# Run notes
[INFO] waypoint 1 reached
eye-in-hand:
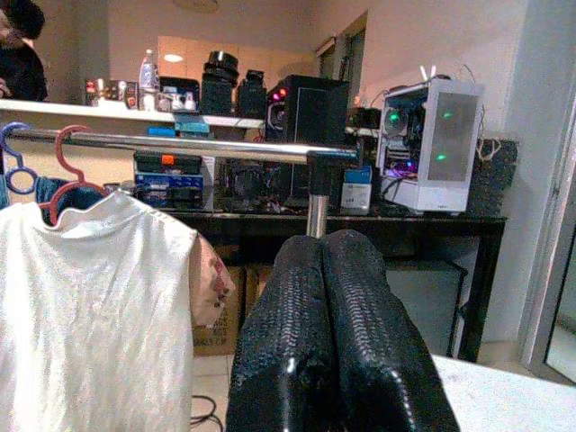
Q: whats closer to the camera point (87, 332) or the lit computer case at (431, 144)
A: point (87, 332)
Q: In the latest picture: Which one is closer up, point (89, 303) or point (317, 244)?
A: point (317, 244)
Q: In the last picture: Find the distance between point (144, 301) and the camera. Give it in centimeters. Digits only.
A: 58.8
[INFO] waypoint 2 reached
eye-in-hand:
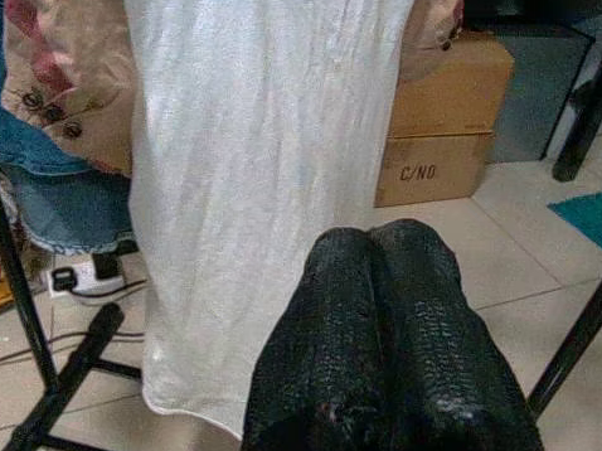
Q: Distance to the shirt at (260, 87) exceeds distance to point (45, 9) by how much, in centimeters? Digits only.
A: 10.1
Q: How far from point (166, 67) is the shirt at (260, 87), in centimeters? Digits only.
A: 7.3
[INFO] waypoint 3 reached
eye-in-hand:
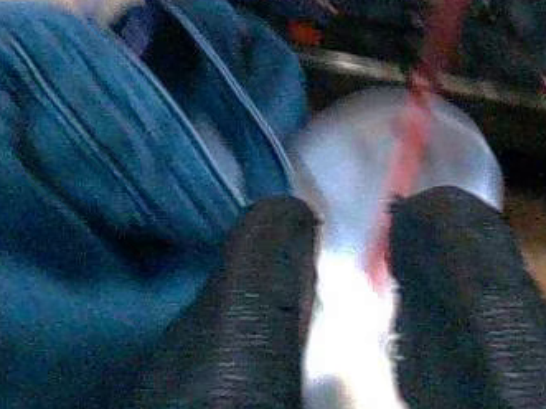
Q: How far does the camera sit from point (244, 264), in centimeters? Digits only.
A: 7.8
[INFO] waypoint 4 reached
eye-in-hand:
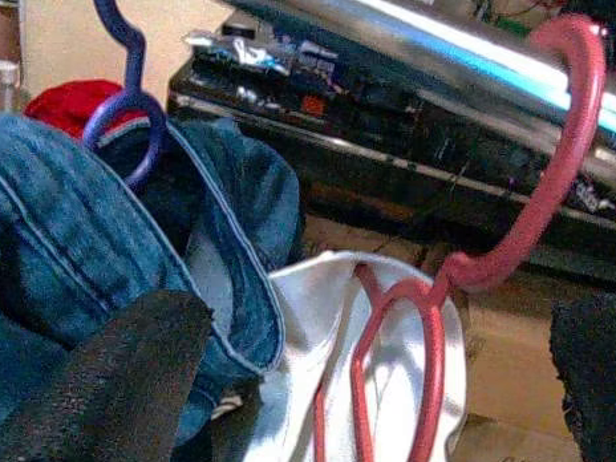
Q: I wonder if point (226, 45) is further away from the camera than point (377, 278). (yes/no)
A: Yes
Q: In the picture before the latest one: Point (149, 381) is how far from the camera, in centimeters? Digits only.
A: 6.8
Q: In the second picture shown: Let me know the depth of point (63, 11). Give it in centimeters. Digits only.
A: 30.0
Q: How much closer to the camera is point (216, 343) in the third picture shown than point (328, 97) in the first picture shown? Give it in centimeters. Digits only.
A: 106.5
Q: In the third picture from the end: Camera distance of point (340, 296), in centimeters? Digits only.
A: 7.1
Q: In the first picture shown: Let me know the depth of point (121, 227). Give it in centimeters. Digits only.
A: 56.1
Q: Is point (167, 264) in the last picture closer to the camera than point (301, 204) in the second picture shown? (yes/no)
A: Yes
